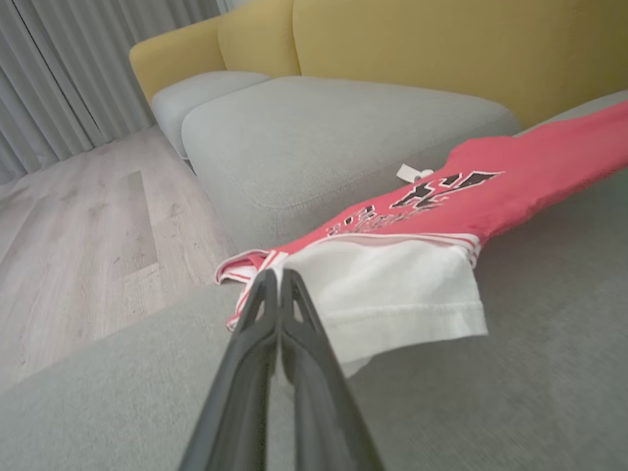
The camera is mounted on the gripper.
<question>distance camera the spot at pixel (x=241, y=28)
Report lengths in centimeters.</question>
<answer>The spot at pixel (x=241, y=28) sits about 187.3 centimeters away.</answer>
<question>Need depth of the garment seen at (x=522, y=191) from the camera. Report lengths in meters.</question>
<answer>Somewhere near 0.251 meters.</answer>
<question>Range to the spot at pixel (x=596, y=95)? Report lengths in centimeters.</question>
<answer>The camera is 69.9 centimeters from the spot at pixel (x=596, y=95).</answer>
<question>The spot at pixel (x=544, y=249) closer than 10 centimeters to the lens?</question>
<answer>no</answer>
